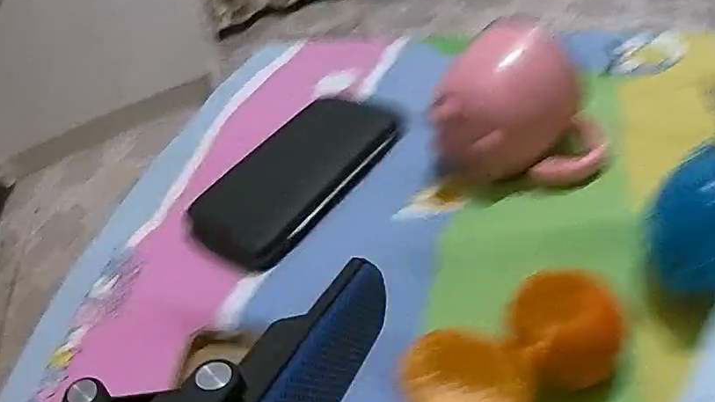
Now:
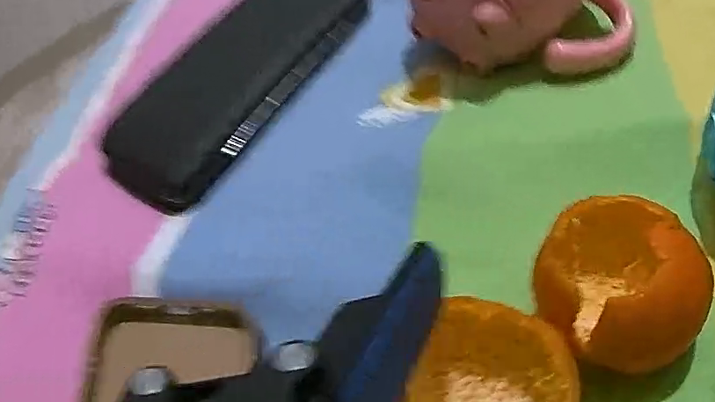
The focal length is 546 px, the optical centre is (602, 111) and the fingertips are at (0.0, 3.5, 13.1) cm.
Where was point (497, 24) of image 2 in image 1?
[497, 150]
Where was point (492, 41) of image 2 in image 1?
[493, 162]
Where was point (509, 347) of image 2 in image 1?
[481, 361]
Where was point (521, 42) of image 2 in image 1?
[515, 162]
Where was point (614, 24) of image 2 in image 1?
[591, 146]
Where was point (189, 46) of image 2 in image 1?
[255, 147]
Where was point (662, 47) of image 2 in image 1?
[627, 163]
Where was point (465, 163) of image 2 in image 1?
[469, 248]
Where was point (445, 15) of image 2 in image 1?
[459, 141]
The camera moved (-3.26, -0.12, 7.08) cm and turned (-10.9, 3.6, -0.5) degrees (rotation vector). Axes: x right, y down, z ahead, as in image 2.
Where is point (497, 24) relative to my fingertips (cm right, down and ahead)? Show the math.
Match in image 1: (497, 150)
Lens distortion: small
With the camera's turn undone = (497, 150) rotated by (10.9, -3.6, 0.5) degrees = (460, 44)
Shift in x = 460 − 497 = -37 px
Pixels from centre = 460 − 602 = -142 px
Depth = (focal length × move right − pixels from centre × move ahead) ÷ shift = (546 × (-3.26) − (-142) × 7.08) ÷ (-37) = (-1779.96 − (-1005.36)) ÷ (-37) = -774.6 ÷ (-37) = 20.9 cm
Right of the camera = (x − centre x) × depth ÷ focal length = (497 − 602) × 20.9 ÷ 546 = -4.0 cm
Down from the camera = (y − centre y) × depth ÷ focal length = (24 − 111) × 20.9 ÷ 546 = -3.3 cm
From the fingertips = (right, down, depth) − fingertips = (-4.0, -3.3, 20.9) − (0.0, 3.5, 13.1) = (-4.0, -6.8, 7.8) cm
Is that point where the fingertips would close? no
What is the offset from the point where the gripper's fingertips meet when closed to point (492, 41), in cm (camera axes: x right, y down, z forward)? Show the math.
Match in image 1: (493, 162)
Lens distortion: small
With the camera's turn undone = (493, 162) rotated by (10.9, -3.6, 0.5) degrees = (457, 57)
Shift in x = 457 − 492 = -35 px
Pixels from centre = 457 − 602 = -145 px
Depth = (focal length × move right − pixels from centre × move ahead) ÷ shift = (546 × (-3.26) − (-145) × 7.08) ÷ (-35) = (-1779.96 − (-1026.6)) ÷ (-35) = -753.36 ÷ (-35) = 21.5 cm
Right of the camera = (x − centre x) × depth ÷ focal length = (492 − 602) × 21.5 ÷ 546 = -4.3 cm
Down from the camera = (y − centre y) × depth ÷ focal length = (41 − 111) × 21.5 ÷ 546 = -2.8 cm
From the fingertips = (right, down, depth) − fingertips = (-4.3, -2.8, 21.5) − (0.0, 3.5, 13.1) = (-4.3, -6.3, 8.4) cm
Is that point where the fingertips would close? no
